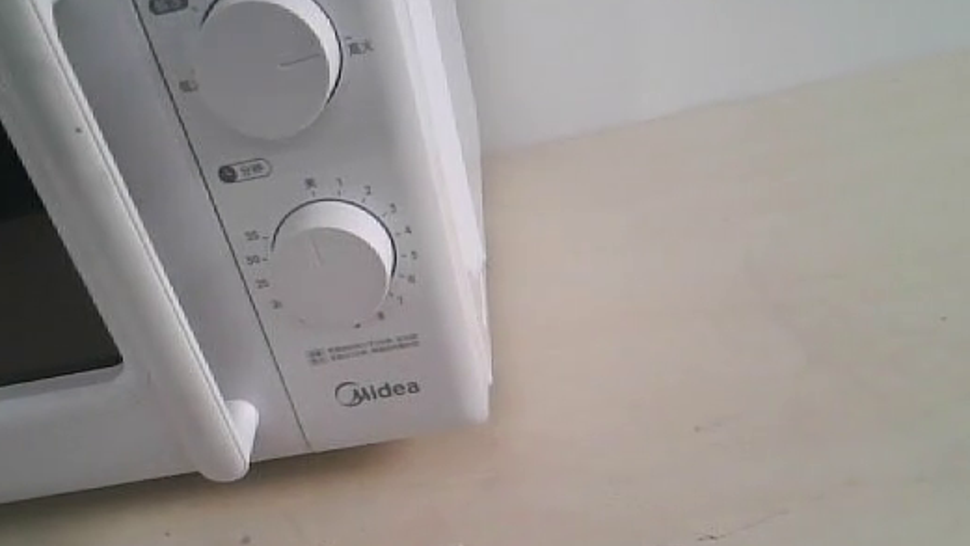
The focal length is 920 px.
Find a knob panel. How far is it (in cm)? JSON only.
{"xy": [328, 261], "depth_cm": 32.9}
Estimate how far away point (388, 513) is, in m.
0.386
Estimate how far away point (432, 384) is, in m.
0.376
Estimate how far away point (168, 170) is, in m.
0.326
